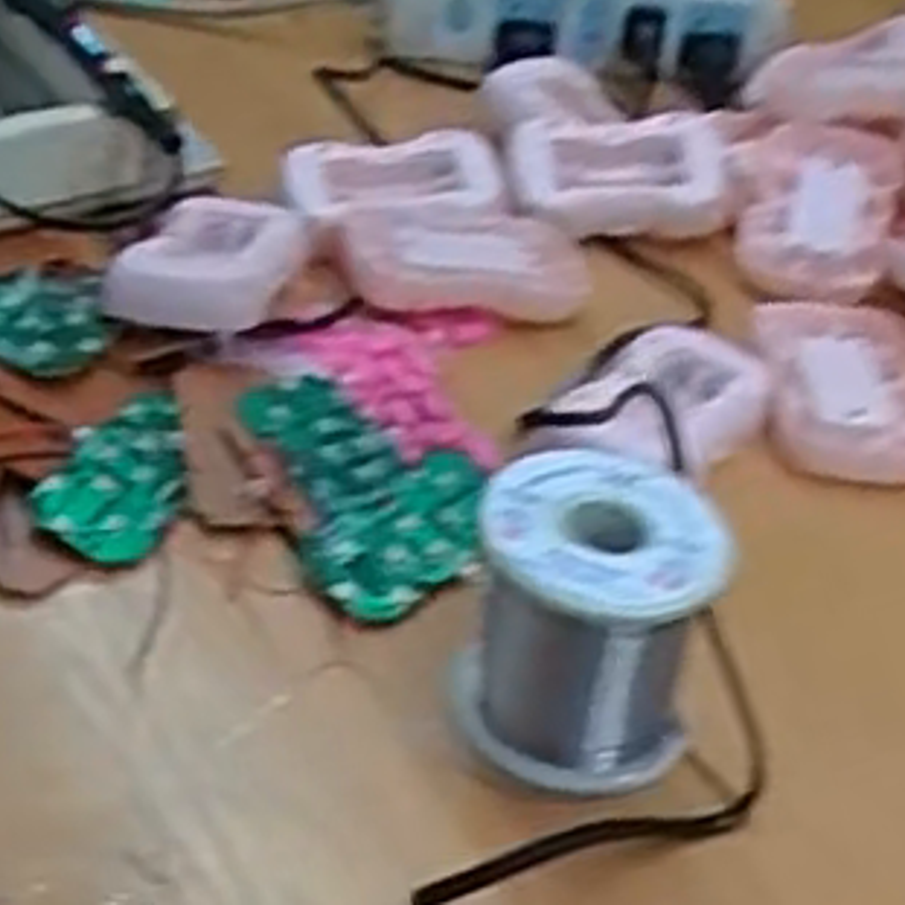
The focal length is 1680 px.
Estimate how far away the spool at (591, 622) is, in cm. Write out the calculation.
Endpoints: (587, 447), (587, 797)
Actual size ~ 9.1 cm
Apparent size = 797 - 447 = 350 px
Distance from the camera = focal length * actual size / apparent size = 1680 * 9.1 / 350 = 43.7 cm
